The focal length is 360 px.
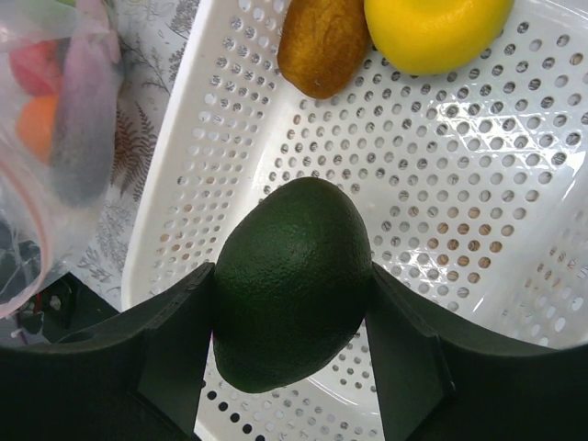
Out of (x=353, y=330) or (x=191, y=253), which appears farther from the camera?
(x=191, y=253)

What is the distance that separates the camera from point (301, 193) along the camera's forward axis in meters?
0.12

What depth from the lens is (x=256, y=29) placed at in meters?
0.22

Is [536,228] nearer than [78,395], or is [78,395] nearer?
[78,395]

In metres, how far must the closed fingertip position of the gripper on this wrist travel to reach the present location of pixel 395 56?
0.13

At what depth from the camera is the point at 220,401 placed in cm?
26.5

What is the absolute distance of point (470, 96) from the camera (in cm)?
21.4

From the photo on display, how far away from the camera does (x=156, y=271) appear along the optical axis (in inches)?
10.59

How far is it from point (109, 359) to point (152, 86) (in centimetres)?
33.2

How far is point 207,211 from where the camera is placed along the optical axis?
0.940 feet

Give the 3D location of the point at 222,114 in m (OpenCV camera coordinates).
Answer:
(-0.048, -0.074, 0.243)

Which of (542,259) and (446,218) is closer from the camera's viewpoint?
(542,259)

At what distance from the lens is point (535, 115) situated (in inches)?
7.91

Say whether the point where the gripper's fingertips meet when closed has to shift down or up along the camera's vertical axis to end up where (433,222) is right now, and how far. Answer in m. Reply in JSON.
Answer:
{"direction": "up", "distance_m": 0.020}

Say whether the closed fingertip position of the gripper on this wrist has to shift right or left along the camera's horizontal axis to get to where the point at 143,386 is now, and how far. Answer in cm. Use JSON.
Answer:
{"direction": "left", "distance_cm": 3.0}

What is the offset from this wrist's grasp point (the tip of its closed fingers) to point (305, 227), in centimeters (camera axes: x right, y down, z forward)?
(0.5, -1.8, -3.5)

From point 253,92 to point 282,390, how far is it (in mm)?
229

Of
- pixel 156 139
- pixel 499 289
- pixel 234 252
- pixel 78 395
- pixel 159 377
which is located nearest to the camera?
pixel 78 395

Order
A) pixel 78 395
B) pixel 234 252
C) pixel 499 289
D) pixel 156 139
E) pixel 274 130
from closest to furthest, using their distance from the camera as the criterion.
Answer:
pixel 78 395 < pixel 234 252 < pixel 499 289 < pixel 274 130 < pixel 156 139

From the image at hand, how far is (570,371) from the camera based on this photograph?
42 mm

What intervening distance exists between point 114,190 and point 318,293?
1.123 ft

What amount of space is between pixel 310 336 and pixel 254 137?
0.20 meters

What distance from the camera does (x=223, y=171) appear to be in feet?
0.90

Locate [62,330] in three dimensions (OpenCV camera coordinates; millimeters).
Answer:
(-305, 139, 471)

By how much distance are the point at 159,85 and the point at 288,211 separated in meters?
0.28

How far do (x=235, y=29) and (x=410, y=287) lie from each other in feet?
0.65

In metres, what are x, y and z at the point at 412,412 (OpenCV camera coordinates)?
(0.029, 0.046, 0.087)
